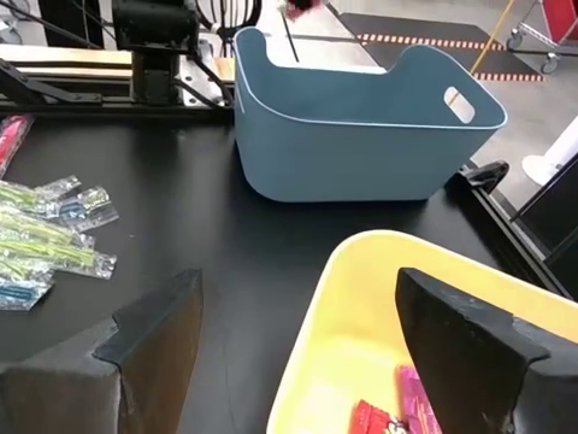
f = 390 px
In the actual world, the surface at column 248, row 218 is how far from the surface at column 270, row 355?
A string stretched from the surface at column 248, row 218 to the surface at column 270, row 355 would measure 14.7 cm.

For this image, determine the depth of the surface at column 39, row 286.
From the lens, the surface at column 39, row 286 is about 30.0 cm away.

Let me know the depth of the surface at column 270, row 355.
The surface at column 270, row 355 lies at roughly 30.8 cm from the camera.

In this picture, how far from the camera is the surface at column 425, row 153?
The camera sees the surface at column 425, row 153 at a depth of 40.1 cm.

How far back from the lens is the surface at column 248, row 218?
The z-distance from the camera to the surface at column 248, row 218 is 40.5 cm.

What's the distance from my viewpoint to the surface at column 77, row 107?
The distance from the camera to the surface at column 77, row 107 comes out to 45.0 cm.

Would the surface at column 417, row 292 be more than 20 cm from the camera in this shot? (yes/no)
No.

